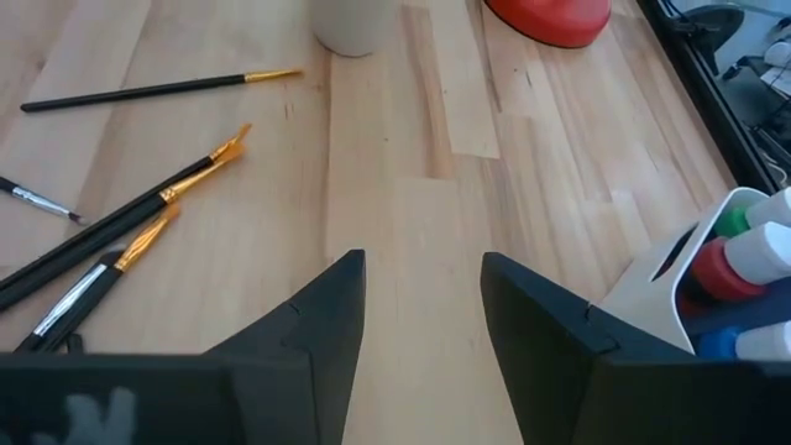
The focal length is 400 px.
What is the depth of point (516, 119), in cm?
34.3
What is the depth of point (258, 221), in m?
0.24
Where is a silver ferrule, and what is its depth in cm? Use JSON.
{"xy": [78, 289], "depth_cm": 19.7}
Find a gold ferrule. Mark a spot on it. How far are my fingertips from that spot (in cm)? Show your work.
Where the fingertips would meet: at (431, 293), depth ≈ 10.9 cm
Gold ferrule: at (146, 236), depth ≈ 21.4 cm
Ahead = object depth − fingertip depth = 21.4 − 10.9 = 10.5 cm
Right of the fingertips ≈ -14.3 cm
Down from the fingertips ≈ -1.2 cm
Total distance = √(ahead² + right² + down²) = √(10.5² + (-14.3)² + (-1.2)²) = 17.8 cm
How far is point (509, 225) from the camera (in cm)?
28.7
